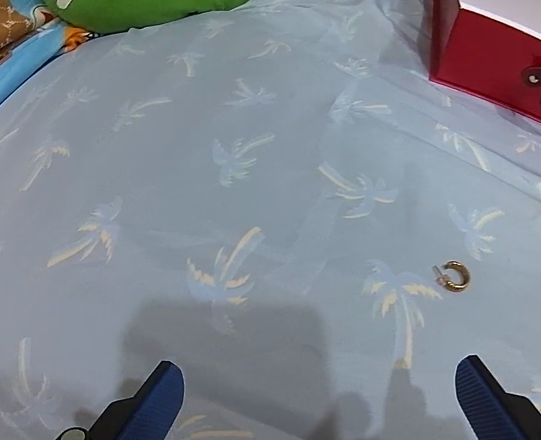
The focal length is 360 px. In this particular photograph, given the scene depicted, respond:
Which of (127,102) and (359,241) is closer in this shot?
(359,241)

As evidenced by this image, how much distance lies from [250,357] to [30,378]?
0.115m

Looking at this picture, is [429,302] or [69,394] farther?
[429,302]

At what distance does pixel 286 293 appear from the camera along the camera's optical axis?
170 mm

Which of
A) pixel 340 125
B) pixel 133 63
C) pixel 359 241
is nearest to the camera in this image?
pixel 359 241

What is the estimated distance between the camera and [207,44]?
1.149ft

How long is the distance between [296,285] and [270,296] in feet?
0.046

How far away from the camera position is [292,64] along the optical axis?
0.316m

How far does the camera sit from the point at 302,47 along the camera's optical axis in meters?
0.342

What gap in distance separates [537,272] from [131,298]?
23.4 centimetres

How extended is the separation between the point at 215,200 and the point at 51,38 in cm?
35.7

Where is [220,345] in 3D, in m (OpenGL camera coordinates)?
(-0.023, -0.055, -0.153)

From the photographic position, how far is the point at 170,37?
14.49 inches

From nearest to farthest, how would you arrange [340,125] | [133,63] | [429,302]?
[429,302] → [340,125] → [133,63]

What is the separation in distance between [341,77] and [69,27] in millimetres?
352

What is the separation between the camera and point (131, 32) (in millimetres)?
386

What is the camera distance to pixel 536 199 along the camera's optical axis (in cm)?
21.5

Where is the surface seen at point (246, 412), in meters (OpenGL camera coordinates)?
(-0.012, -0.079, -0.134)

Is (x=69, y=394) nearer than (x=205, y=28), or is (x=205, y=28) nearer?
(x=69, y=394)

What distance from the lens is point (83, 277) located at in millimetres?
174

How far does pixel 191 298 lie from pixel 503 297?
16.7 cm

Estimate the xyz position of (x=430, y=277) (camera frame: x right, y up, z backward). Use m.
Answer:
(0.084, -0.030, -0.175)

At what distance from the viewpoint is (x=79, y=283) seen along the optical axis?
172mm
